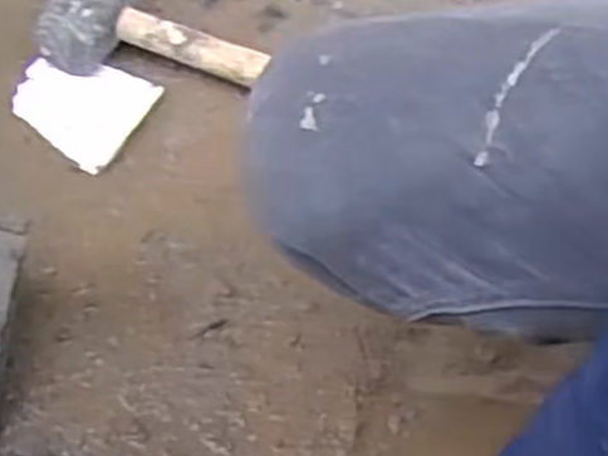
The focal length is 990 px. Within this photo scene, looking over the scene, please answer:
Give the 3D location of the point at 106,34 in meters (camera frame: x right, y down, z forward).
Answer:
(-0.158, -0.154, 0.791)

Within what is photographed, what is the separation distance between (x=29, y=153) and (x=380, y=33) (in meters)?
0.452

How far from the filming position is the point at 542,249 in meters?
0.394

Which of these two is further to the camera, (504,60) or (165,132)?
(165,132)

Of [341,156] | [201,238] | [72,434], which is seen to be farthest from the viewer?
[201,238]

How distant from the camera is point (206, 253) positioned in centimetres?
73.7

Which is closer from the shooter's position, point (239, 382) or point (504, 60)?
point (504, 60)

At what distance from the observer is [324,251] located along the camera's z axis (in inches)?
16.11

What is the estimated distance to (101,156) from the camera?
777mm

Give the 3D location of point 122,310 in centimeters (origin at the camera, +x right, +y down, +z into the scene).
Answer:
(-13.2, 6.0, 71.2)

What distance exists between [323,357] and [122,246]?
17.4 centimetres

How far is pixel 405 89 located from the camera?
39.1 cm

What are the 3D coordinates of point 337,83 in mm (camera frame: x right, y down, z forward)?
(13, -57, 395)

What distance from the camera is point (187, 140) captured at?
0.797 meters

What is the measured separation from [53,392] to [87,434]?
0.131 feet

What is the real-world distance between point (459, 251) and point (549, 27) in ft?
0.315

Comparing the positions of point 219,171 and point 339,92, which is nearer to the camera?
point 339,92

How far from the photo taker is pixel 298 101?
39.7cm

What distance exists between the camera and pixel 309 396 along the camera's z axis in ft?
2.251

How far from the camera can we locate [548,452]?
35.8 centimetres

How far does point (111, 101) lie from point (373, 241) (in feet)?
1.505

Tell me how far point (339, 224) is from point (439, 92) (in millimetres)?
64

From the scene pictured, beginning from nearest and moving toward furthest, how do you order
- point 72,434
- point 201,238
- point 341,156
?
point 341,156 → point 72,434 → point 201,238
